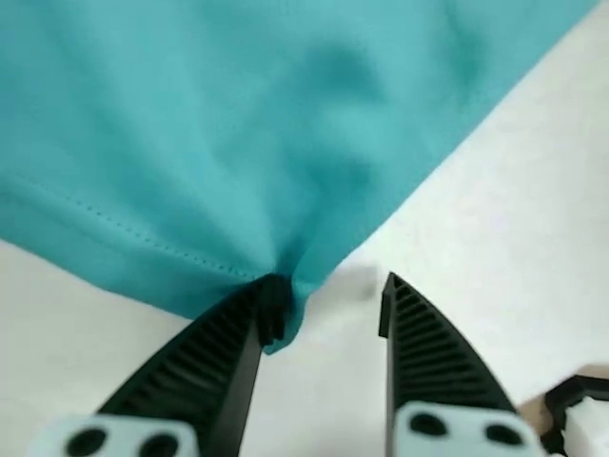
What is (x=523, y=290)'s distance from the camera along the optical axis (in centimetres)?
14.2

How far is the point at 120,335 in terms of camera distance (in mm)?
139

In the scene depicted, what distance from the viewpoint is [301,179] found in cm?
12.0

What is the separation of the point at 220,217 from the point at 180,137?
24mm

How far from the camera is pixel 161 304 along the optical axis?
134 millimetres

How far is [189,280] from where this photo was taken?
13.0 centimetres

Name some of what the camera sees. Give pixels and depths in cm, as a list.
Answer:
- teal shirt (239,125): 11.3 cm

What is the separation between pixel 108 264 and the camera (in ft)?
0.413

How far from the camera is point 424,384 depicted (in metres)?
0.088

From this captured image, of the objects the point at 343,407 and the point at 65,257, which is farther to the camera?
the point at 343,407

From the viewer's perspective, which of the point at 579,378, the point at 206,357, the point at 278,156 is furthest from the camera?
the point at 579,378

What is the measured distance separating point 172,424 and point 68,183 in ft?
0.245

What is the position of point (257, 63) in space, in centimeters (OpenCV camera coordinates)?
(-1.2, -4.1, 10.5)

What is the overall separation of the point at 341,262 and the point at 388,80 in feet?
0.173

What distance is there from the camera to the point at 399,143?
115mm

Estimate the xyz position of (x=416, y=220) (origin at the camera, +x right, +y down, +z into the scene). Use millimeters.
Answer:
(33, -3, 127)

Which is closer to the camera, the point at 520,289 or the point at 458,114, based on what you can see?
the point at 458,114

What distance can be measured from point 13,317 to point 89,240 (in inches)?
1.52
